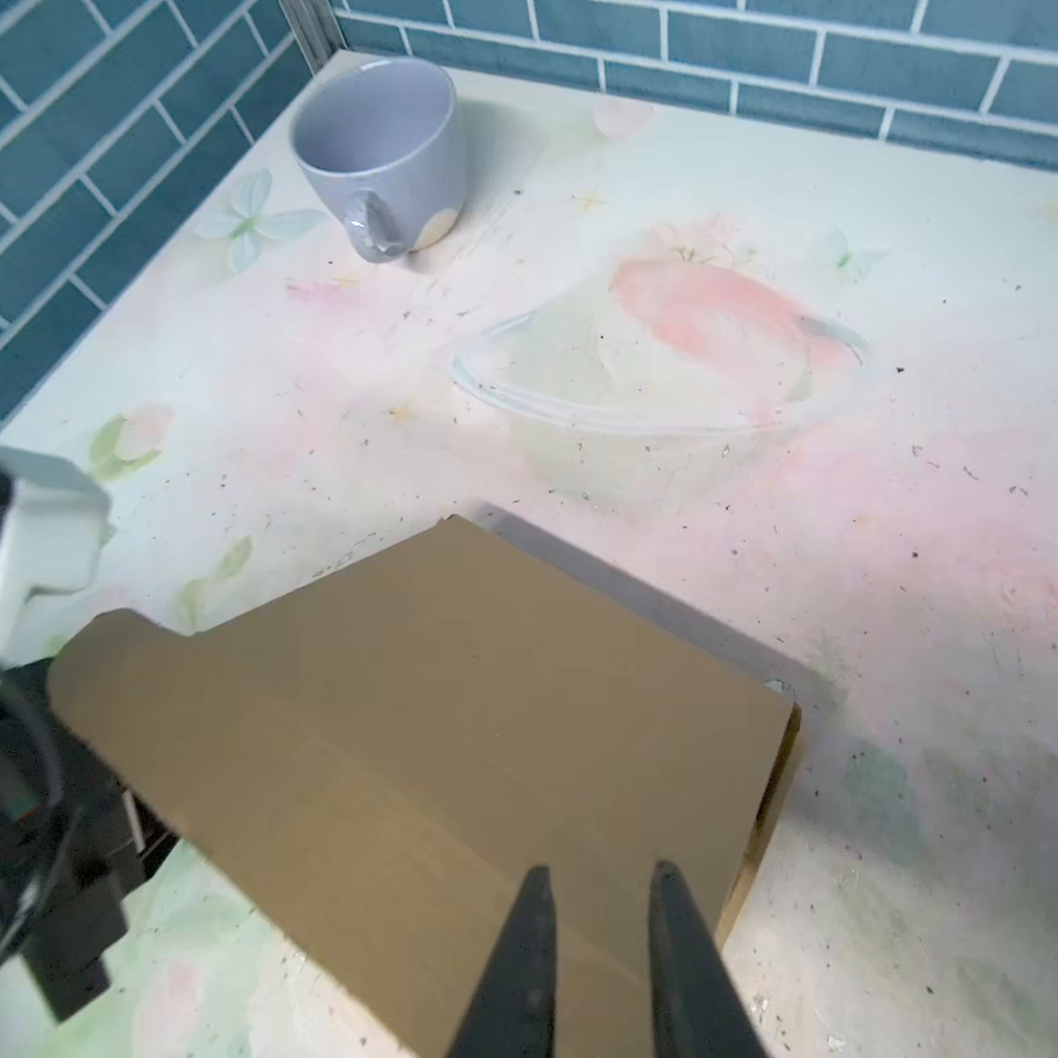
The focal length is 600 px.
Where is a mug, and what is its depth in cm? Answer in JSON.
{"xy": [376, 130], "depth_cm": 45.5}
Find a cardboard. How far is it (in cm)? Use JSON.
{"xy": [435, 725], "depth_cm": 20.1}
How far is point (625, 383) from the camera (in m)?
0.395
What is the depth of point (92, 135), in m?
0.490
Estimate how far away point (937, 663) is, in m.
0.304
